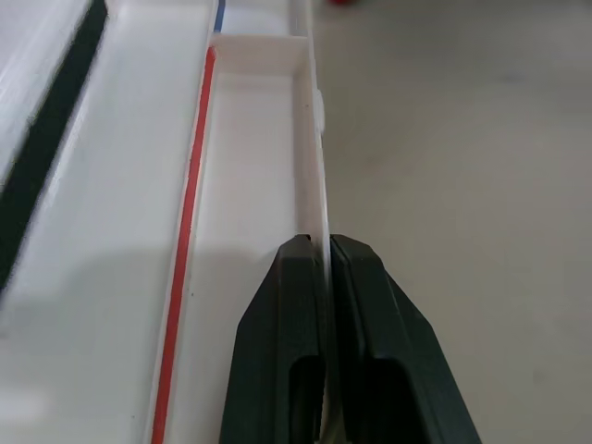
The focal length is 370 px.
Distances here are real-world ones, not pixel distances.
Distance between point (209, 252) and point (420, 314) please Answer: 2.4 inches
Tell me: point (209, 252) or point (420, 314), which is nearer the camera? Answer: point (420, 314)
Determine the distance from point (210, 55) to point (295, 233). Answer: 3.2 inches
So how far away from us is point (210, 55) in this picture? Answer: 5.4 inches
what is distance of point (121, 115) to the camera Answer: 4.7 inches
What's the distance from my viewpoint to point (295, 233)? Answer: 4.2 inches
In this picture, how far from the camera is point (40, 72)? Answer: 4.2 inches
